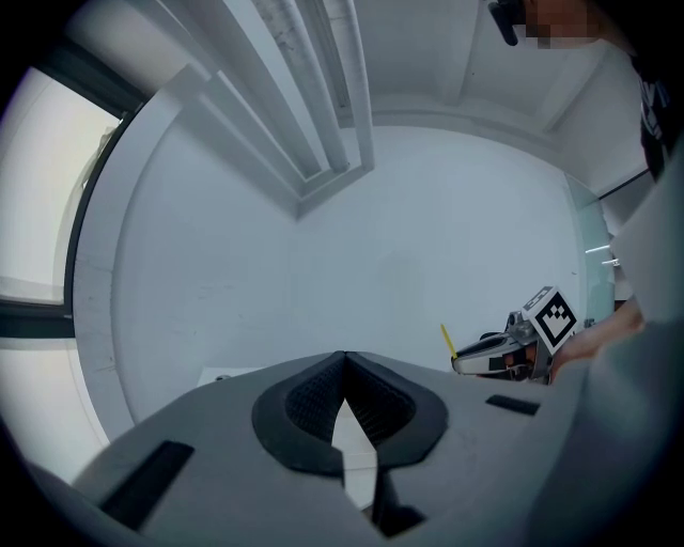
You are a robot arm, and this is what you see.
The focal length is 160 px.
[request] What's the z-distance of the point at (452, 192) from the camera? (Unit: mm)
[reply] The depth is 896 millimeters.
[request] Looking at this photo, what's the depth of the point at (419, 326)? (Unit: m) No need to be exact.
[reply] Maybe 0.86 meters.
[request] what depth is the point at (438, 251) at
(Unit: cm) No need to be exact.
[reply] It's roughly 88 centimeters from the lens.
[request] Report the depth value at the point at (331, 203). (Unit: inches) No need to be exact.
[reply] The camera is 42 inches from the point at (331, 203).
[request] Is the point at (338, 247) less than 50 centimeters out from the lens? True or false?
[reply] false
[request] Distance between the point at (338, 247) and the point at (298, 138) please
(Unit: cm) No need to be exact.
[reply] Roughly 75 centimeters in a straight line.
